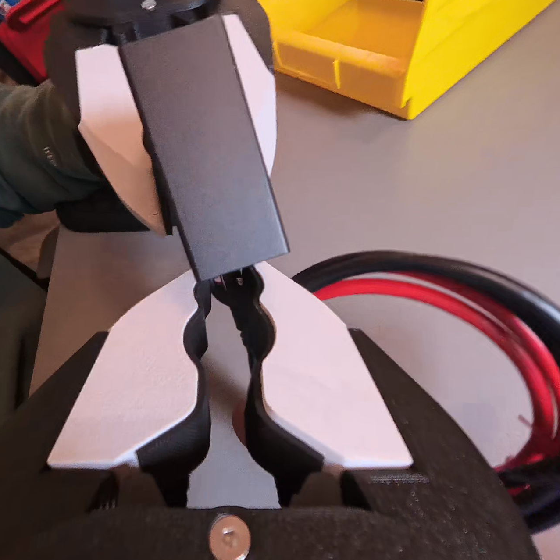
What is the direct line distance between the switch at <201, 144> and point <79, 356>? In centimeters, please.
about 6.1 cm
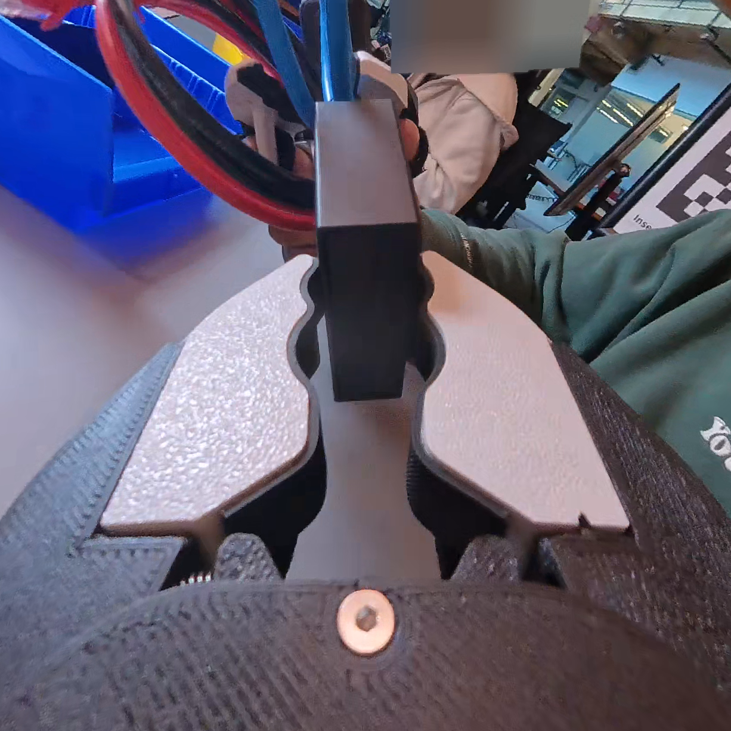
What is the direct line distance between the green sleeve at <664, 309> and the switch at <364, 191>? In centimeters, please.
about 35.4 cm
